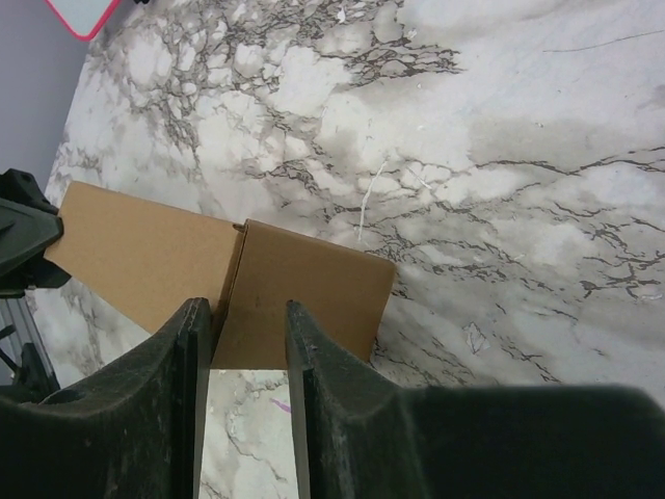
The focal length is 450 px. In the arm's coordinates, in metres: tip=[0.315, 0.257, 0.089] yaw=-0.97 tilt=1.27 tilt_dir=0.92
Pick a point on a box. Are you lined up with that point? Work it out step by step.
Box: pixel (157, 255)
Where the gripper would land if it went straight down: (372, 324)
Gap right in the picture ~ -0.046 m
Gap up in the picture ~ 0.027 m
Picture right, in the arm's axes = (cos(yaw), sin(yaw)) = (cos(-0.97), sin(-0.97)) = (0.565, -0.825)
Picture up, in the arm's axes = (-sin(yaw), cos(yaw)) = (0.825, 0.565)
Move = gap right * picture right + gap up * picture up = -0.046 * (0.565, -0.825) + 0.027 * (0.825, 0.565) = (-0.004, 0.053) m
Goal = tip + move = (0.315, 0.257) + (-0.004, 0.053) = (0.311, 0.310) m
Distance to move = sqrt((-0.004)**2 + 0.053**2) = 0.053 m
Lined up (within 0.02 m)? 0.053 >= 0.02, so no
